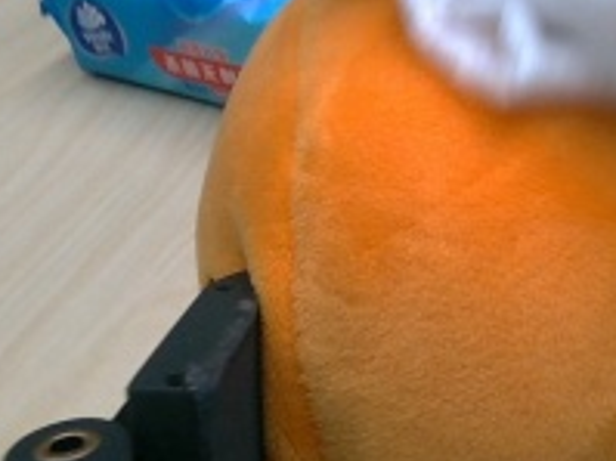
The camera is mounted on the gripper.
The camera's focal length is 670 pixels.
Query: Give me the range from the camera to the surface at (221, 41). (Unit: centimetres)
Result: 27.6
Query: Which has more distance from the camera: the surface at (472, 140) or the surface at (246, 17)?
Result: surface at (246, 17)
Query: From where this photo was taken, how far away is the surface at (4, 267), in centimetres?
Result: 26.3
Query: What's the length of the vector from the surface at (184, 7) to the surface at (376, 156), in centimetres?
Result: 22.2
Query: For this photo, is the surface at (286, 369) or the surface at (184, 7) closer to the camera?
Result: surface at (286, 369)
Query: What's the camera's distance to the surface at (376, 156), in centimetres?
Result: 7.8
